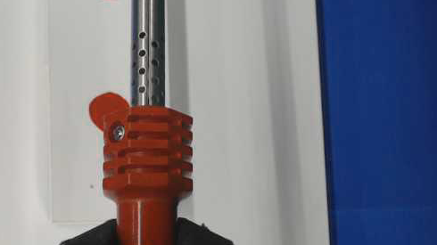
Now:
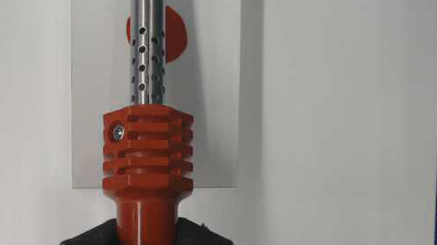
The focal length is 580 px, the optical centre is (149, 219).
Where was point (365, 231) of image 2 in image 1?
out of view
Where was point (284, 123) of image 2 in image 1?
[212, 177]
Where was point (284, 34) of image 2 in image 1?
[208, 114]
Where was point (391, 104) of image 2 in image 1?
[291, 162]
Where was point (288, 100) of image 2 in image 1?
[214, 160]
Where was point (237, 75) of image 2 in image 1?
hidden
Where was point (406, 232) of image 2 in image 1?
out of view
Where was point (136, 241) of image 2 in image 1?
moved
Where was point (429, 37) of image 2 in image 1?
[315, 114]
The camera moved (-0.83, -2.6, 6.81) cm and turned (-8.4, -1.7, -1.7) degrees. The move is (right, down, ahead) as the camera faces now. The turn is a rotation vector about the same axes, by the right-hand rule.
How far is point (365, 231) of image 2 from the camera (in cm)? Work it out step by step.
In image 1: out of view, so can't triangulate
Estimated depth ≈ 21.7 cm
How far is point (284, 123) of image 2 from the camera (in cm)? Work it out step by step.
In image 1: (212, 177)
Lens distortion: small
With the camera's turn undone = (212, 177) rotated by (8.4, 1.7, 1.7) degrees = (234, 92)
Parallax in x = 234 - 284 = -50 px
Pixels from centre = 234 - 149 = 85 px
Depth = (focal length · move right - pixels from centre · move ahead) / parallax = (580 · (-0.83) - 85 · 6.81) / (-50) = (-481.4 - 578.85) / (-50) = -1060.25 / (-50) = 21.2 cm
